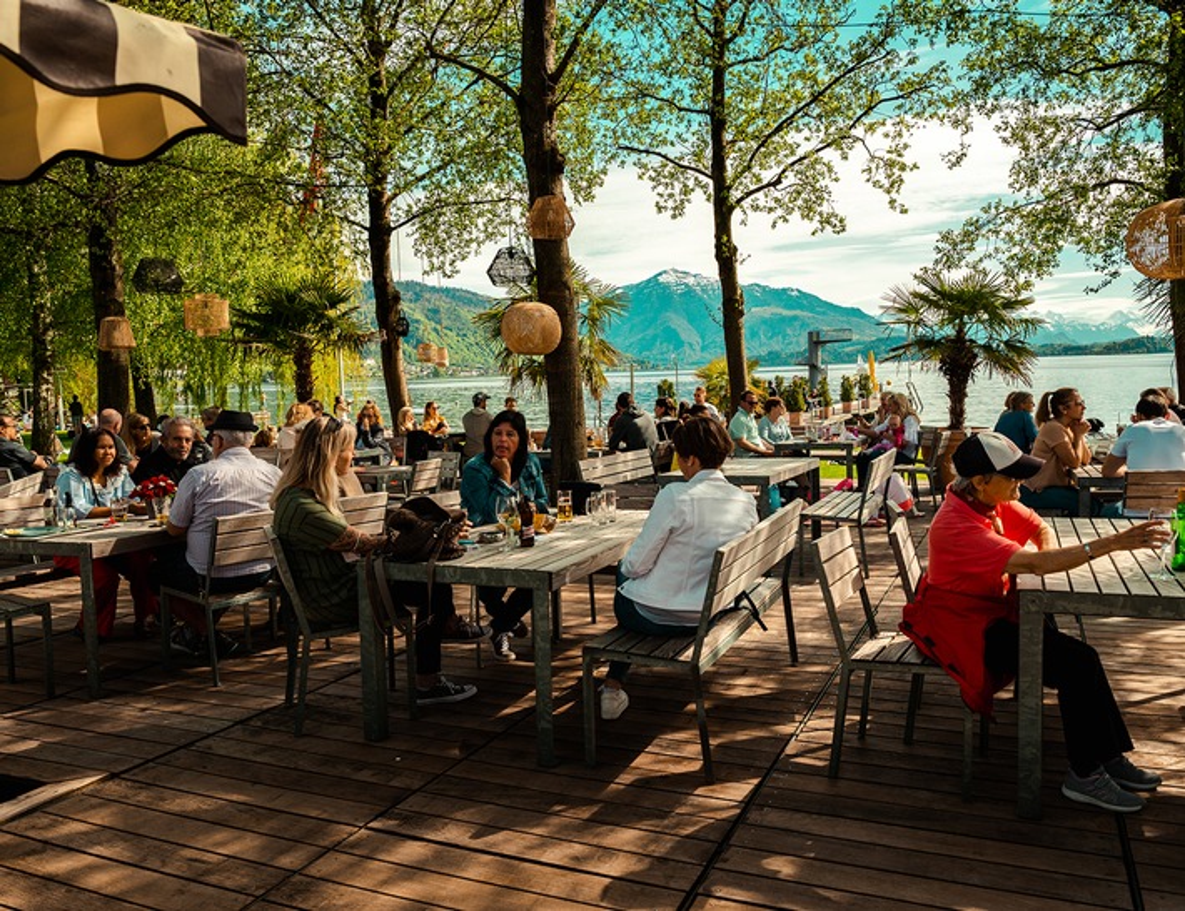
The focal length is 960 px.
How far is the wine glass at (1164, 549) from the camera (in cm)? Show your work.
Edges: (1163, 513), (1160, 581)
Physical size ~ 25.3 cm
Apparent size = sqrt((1163 - 1160)**2 + (581 - 513)**2) = 68 px
Distance from the camera = focal length * physical size / apparent size = 960 * 25.3 / 68 = 357.2 cm
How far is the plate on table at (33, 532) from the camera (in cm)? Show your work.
Edges: (0, 533), (59, 530)
Physical size ~ 32.5 cm
Apparent size = sqrt((59 - 0)**2 + (533 - 530)**2) = 59 px
Distance from the camera = focal length * physical size / apparent size = 960 * 32.5 / 59 = 528.8 cm
